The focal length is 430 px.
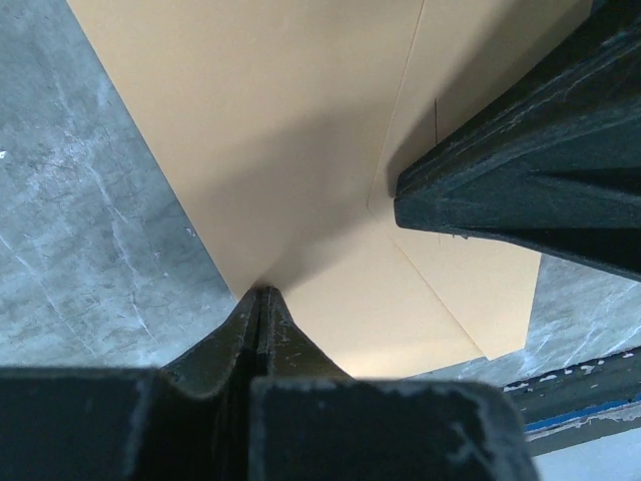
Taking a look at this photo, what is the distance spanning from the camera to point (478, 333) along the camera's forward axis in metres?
0.194

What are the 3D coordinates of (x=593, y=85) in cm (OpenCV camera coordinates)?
(4.9, -2.8, 8.2)

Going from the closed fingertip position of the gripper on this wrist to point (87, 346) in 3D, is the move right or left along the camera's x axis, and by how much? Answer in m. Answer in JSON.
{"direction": "left", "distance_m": 0.064}

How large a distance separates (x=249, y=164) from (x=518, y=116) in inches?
2.49

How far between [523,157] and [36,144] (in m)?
0.111

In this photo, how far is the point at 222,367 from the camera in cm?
7.8

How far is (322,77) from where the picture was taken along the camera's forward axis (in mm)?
103

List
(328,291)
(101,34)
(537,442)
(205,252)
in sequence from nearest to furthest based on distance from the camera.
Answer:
(101,34)
(205,252)
(328,291)
(537,442)

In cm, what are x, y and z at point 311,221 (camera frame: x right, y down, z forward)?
(-0.3, -0.6, 13.1)

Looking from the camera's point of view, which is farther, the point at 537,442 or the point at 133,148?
the point at 537,442

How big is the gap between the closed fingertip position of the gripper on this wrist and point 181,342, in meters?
0.040

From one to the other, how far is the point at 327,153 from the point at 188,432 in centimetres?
8.6

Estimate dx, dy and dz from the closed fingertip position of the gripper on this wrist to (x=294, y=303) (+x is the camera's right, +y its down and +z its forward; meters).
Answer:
(0.010, 0.004, 0.007)

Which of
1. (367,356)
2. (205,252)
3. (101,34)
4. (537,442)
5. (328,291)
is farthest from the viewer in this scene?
(537,442)

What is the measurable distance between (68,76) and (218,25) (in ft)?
0.114

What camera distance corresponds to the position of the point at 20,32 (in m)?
0.082

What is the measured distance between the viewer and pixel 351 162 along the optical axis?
4.74 inches

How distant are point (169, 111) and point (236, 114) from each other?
16 mm

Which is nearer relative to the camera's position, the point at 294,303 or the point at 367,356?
the point at 294,303

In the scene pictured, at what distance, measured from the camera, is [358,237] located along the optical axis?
0.140m

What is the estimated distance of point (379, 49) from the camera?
101 millimetres

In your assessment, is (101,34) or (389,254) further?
(389,254)

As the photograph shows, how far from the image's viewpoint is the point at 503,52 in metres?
0.109

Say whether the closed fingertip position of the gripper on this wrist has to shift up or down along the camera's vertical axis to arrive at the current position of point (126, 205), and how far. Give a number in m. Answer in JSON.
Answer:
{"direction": "up", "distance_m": 0.028}

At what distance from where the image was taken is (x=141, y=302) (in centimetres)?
14.0

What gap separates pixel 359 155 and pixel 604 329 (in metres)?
0.175

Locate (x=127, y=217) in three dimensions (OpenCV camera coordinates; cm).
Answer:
(-5.4, -0.6, 11.7)
